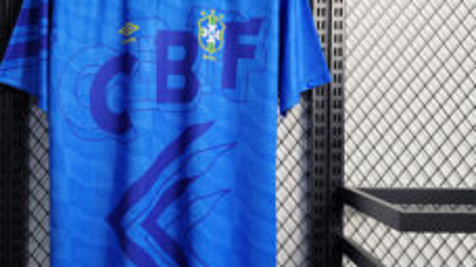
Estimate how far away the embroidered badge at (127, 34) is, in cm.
108.0
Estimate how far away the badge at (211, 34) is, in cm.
108.0
